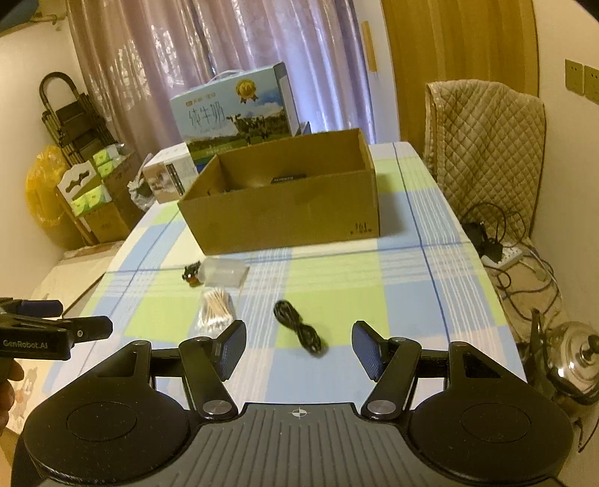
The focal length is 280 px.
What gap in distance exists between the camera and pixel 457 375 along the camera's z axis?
65 mm

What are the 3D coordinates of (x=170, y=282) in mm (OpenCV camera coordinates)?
(-252, 45, 504)

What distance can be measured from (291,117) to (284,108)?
0.048 m

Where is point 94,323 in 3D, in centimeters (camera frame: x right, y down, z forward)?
(-16.1, 5.0, 17.1)

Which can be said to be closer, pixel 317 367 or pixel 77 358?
pixel 317 367

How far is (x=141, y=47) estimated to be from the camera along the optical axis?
1167 mm

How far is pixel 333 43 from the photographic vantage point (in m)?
1.123

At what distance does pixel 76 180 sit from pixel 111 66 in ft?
2.783

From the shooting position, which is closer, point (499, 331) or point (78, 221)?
point (499, 331)

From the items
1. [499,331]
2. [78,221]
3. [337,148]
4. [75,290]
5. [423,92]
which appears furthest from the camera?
[78,221]

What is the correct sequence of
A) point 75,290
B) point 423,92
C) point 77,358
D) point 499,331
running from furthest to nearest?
1. point 75,290
2. point 423,92
3. point 77,358
4. point 499,331

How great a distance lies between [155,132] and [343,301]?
1864 mm

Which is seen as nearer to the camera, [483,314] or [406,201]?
[483,314]

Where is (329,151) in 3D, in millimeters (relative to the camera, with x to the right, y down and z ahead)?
(62, -233, 572)

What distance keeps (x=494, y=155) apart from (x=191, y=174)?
88.1 centimetres

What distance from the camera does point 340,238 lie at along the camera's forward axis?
47.4 centimetres

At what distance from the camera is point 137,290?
50.8cm

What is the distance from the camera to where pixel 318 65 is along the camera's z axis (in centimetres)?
125.7

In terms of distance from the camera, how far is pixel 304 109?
1451 mm

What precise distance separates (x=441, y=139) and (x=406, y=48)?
275 millimetres

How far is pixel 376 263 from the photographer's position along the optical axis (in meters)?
0.427

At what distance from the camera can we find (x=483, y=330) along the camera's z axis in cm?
29.3

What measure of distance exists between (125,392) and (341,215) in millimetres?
415
